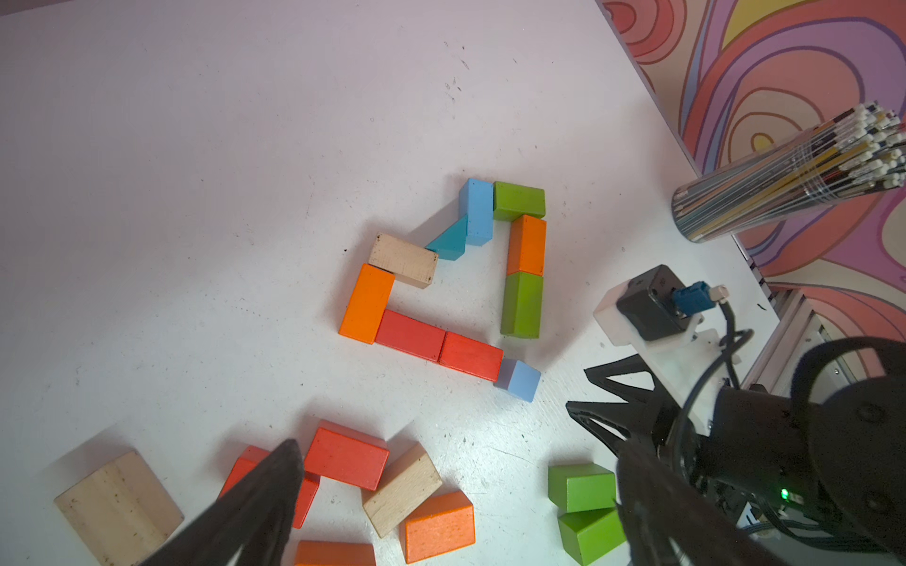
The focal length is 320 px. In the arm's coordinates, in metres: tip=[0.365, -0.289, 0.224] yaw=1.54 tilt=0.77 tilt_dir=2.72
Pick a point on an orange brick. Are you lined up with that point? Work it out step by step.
Orange brick: at (439, 527)
Where the gripper would land, going straight down: (374, 390)
Gap right in the image ≈ 0.053 m
Gap up in the image ≈ -0.098 m
Image right, in the arm's axes = (cos(yaw), sin(yaw)) = (cos(1.54), sin(1.54)) = (0.031, 1.000)
Image up, in the arm's axes = (-sin(yaw), cos(yaw)) = (-1.000, 0.031)
Move = gap right · image right + gap up · image up = 0.053 · (0.031, 1.000) + (-0.098) · (-1.000, 0.031) = (0.100, 0.050) m
Goal = tip + move = (0.365, -0.289) + (0.100, 0.050) = (0.465, -0.239) m
Distance to move = √(0.100² + 0.050²) = 0.112 m
Lined up (within 0.02 m)? 0.112 ≥ 0.02, so no
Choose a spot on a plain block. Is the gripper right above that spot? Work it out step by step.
Plain block: at (410, 480)
Where the gripper would land, going straight down: (374, 390)
Gap right in the image ≈ 0.029 m
Gap up in the image ≈ -0.063 m
Image right, in the arm's axes = (cos(yaw), sin(yaw)) = (cos(1.54), sin(1.54)) = (0.031, 1.000)
Image up, in the arm's axes = (-sin(yaw), cos(yaw)) = (-1.000, 0.031)
Move = gap right · image right + gap up · image up = 0.029 · (0.031, 1.000) + (-0.063) · (-1.000, 0.031) = (0.064, 0.027) m
Goal = tip + move = (0.365, -0.289) + (0.064, 0.027) = (0.429, -0.262) m
Distance to move = √(0.064² + 0.027²) = 0.069 m
Lined up (within 0.02 m)? 0.069 ≥ 0.02, so no
